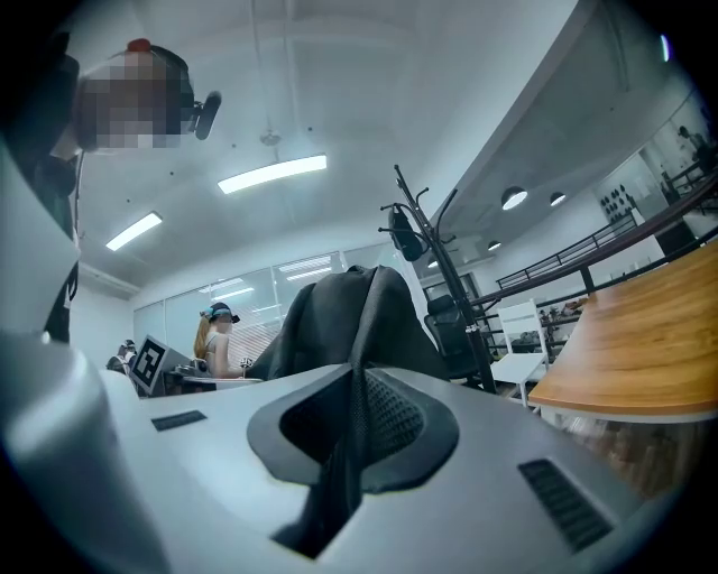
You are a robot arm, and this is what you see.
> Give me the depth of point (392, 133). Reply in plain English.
The depth is 206 centimetres.
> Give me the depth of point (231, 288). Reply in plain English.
The depth is 236 centimetres.
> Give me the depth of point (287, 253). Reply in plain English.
The depth is 259 centimetres.
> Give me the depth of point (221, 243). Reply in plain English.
The depth is 244 centimetres.
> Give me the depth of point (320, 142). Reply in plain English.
The depth is 197 centimetres.
